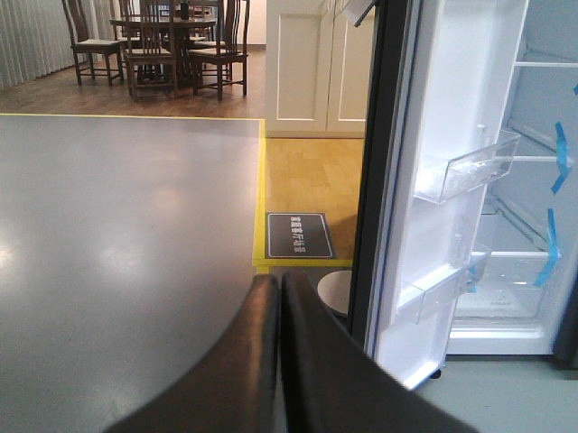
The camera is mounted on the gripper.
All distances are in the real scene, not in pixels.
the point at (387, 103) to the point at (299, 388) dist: 741 mm.
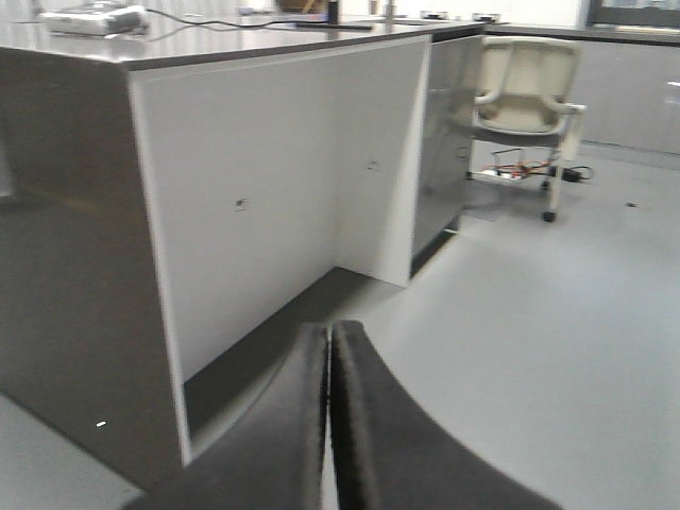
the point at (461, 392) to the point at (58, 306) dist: 1036 mm.
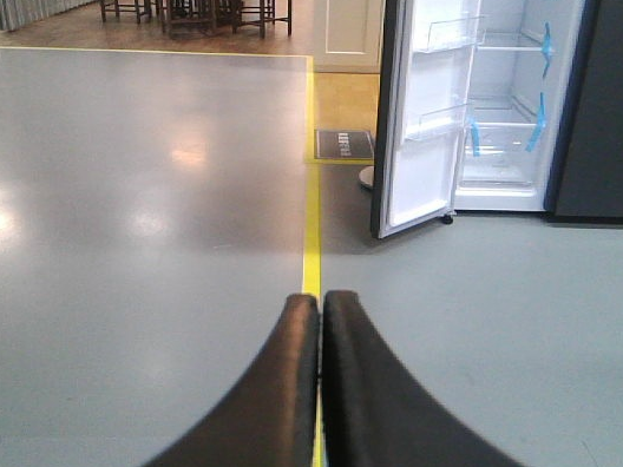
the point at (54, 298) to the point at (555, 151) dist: 1722 mm.
